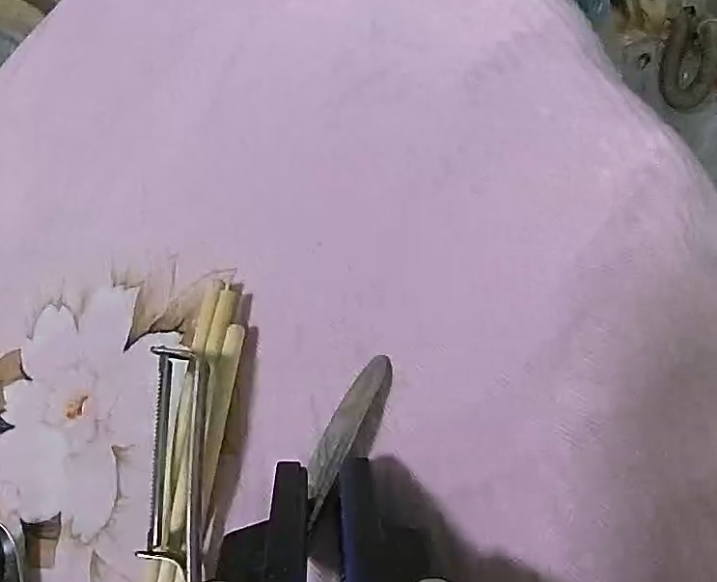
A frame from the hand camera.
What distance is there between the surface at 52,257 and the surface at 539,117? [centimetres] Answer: 18.8 centimetres.
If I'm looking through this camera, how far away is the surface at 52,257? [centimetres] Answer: 21.7 centimetres.
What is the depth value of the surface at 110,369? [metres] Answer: 0.176 metres.
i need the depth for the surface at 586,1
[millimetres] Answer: 854 millimetres.
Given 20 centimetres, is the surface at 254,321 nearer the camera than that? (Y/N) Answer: Y.
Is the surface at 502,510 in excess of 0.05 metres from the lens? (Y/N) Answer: Y.
